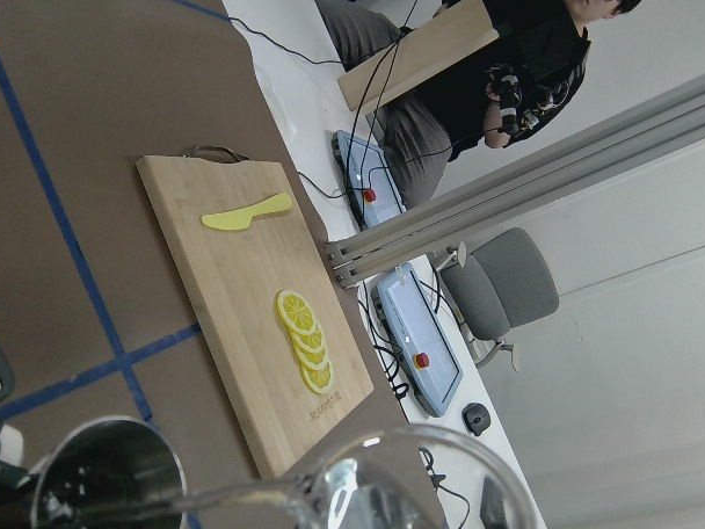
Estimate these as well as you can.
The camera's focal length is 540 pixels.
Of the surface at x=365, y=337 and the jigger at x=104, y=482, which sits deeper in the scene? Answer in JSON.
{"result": "surface at x=365, y=337"}
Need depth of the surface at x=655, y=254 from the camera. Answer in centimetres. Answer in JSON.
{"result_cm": 231.2}
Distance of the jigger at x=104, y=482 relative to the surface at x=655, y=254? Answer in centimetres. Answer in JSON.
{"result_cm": 254.8}
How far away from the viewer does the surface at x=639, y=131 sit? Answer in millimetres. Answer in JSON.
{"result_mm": 580}
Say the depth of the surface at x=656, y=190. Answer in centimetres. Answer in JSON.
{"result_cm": 225.9}
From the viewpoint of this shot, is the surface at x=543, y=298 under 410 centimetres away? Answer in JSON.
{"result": true}
